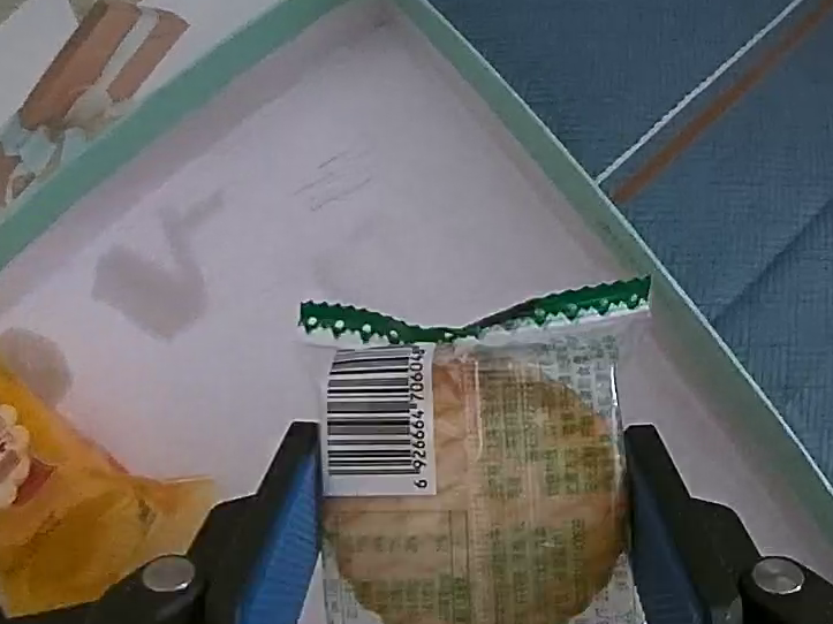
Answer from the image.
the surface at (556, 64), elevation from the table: 0.0 cm
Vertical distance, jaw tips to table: 4.1 cm
